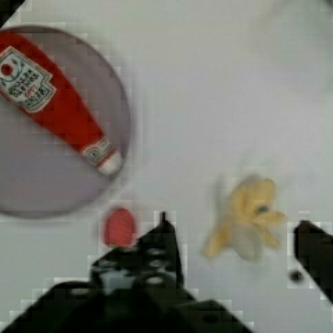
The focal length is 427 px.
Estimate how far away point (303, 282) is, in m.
0.570
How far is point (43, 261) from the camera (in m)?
0.566
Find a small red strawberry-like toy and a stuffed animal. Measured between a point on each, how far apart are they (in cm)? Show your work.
Small red strawberry-like toy: pixel (119, 226), depth ≈ 55.8 cm
Stuffed animal: pixel (247, 219), depth ≈ 57.0 cm
Offset across the image ≈ 16.9 cm
Depth offset = 57.0 - 55.8 = 1.2 cm
Total distance = √(offset across the image² + depth offset²) = √(16.9² + 1.2²) = 16.9 cm
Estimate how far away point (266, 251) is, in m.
0.571
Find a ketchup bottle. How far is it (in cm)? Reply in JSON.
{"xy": [49, 97], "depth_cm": 52.3}
